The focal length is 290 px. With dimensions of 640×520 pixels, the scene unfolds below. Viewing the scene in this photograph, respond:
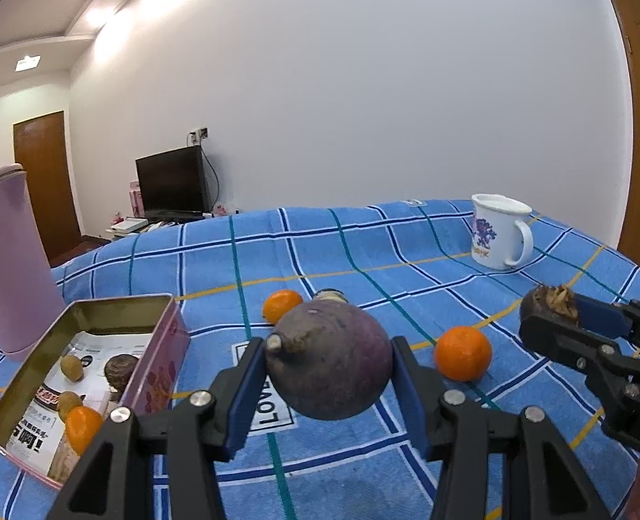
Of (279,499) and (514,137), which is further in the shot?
(514,137)

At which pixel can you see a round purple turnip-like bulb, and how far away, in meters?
(331, 358), 0.089 meters

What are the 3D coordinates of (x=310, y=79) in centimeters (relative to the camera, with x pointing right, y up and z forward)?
(-5.8, 93.1, 124.8)

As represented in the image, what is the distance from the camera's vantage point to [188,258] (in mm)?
360

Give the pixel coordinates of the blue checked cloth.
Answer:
(336, 465)

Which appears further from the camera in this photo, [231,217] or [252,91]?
[252,91]

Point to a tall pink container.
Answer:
(7, 260)

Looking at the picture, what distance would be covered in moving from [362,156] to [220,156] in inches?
36.20

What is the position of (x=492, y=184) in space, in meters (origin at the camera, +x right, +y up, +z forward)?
(0.791, 0.356, 1.103)

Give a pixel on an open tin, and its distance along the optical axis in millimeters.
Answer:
(160, 367), 180 millimeters

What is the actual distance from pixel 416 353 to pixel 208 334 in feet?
0.647

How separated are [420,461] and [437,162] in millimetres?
1287

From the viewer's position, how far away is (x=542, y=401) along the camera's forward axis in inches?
5.87

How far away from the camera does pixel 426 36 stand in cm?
94.0

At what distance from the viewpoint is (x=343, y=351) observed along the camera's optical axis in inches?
3.56

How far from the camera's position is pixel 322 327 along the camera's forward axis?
96mm

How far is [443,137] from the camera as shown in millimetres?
1121

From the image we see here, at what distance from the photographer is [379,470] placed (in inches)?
5.16

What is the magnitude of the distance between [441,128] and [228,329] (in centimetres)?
125.0

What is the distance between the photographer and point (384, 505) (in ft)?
0.355
